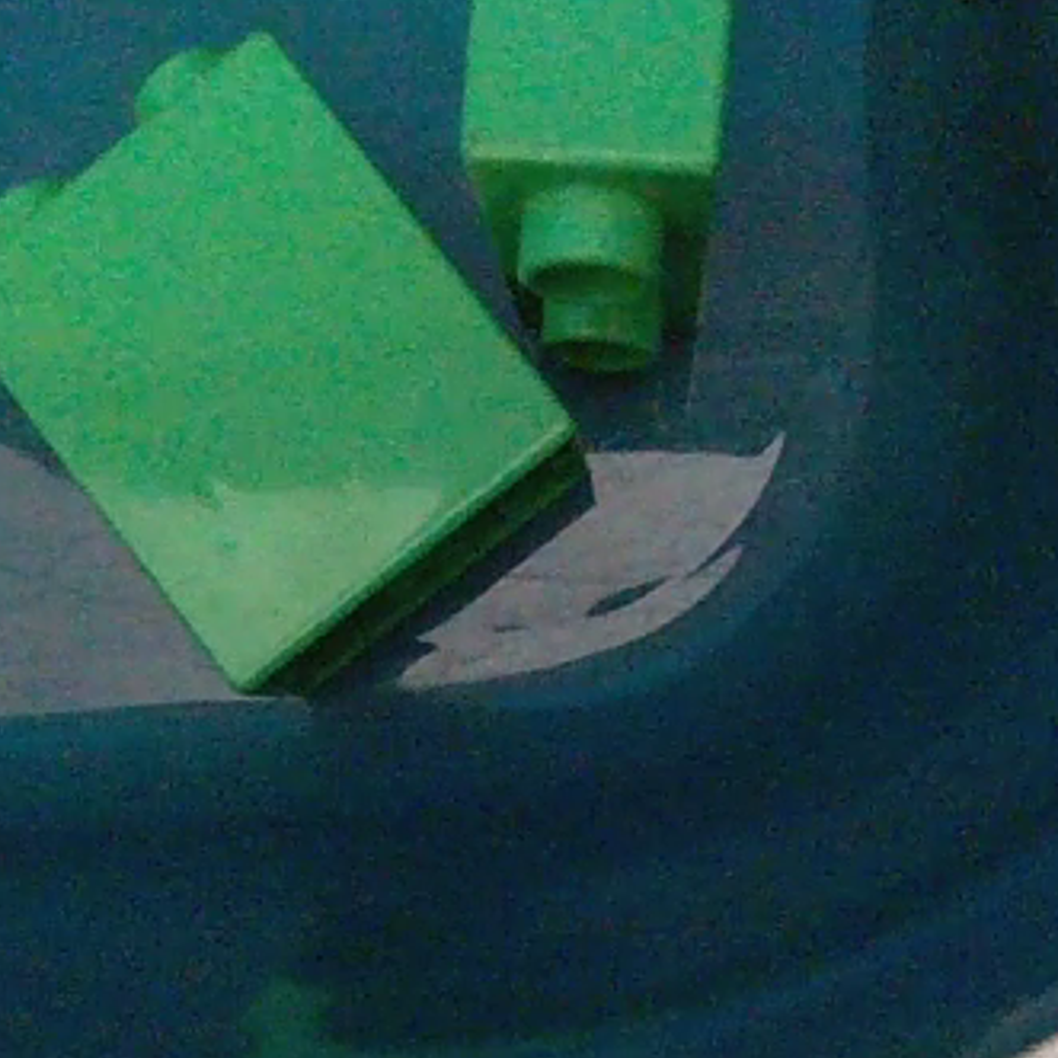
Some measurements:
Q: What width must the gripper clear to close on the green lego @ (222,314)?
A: Just about 39 millimetres.
